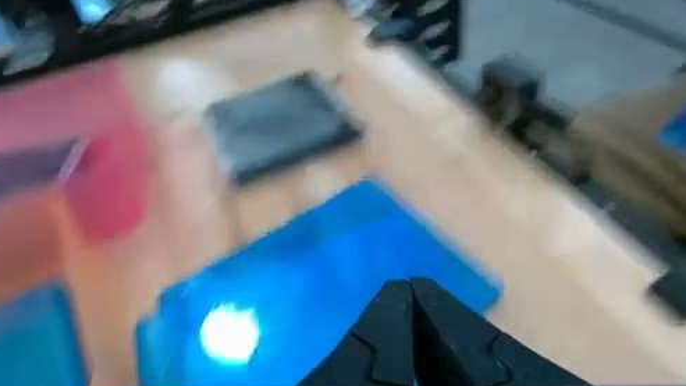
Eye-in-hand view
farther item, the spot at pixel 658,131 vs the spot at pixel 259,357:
The spot at pixel 658,131
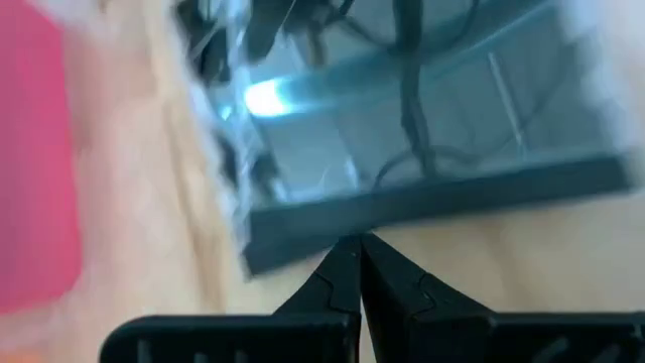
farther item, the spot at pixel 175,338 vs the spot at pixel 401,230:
The spot at pixel 401,230
